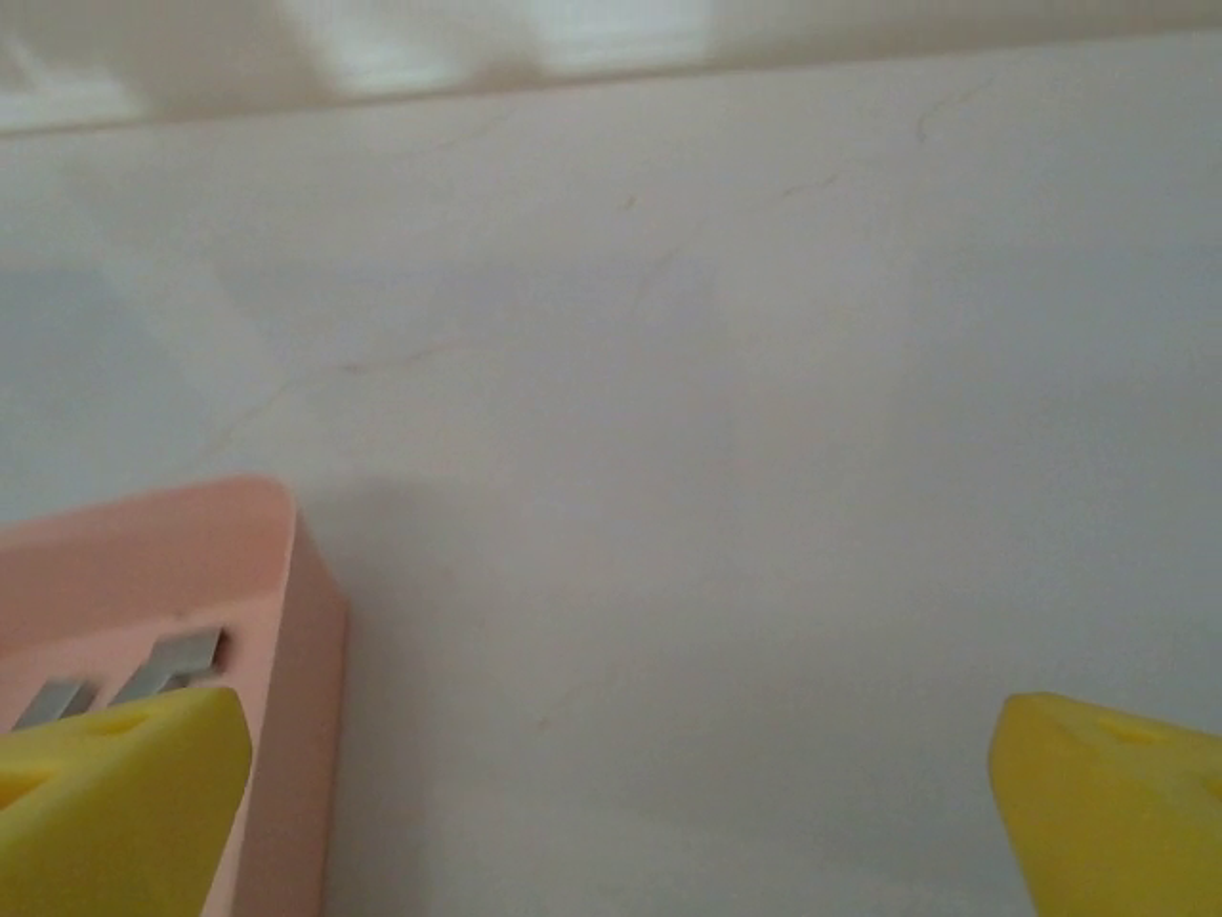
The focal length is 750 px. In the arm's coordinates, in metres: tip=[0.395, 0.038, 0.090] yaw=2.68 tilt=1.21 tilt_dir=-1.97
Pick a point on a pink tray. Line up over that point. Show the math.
Pink tray: pixel (306, 707)
Going straight down, the gripper lands at: (680, 881)
Error right in the picture ≈ -0.080 m
Error up in the picture ≈ 0.034 m
Picture right, in the arm's axes = (cos(yaw), sin(yaw)) = (cos(2.68), sin(2.68)) = (-0.895, 0.445)
Picture up, in the arm's axes = (-sin(yaw), cos(yaw)) = (-0.445, -0.895)
Move = error right × picture right + error up × picture up = -0.080 × (-0.895, 0.445) + 0.034 × (-0.445, -0.895) = (0.056, -0.066) m
Goal = tip + move = (0.395, 0.038) + (0.056, -0.066) = (0.451, -0.028) m
Distance to move = √(0.056² + (-0.066)²) = 0.087 m
Lined up before the move (within 0.02 m)? 0.087 ≥ 0.02, so no
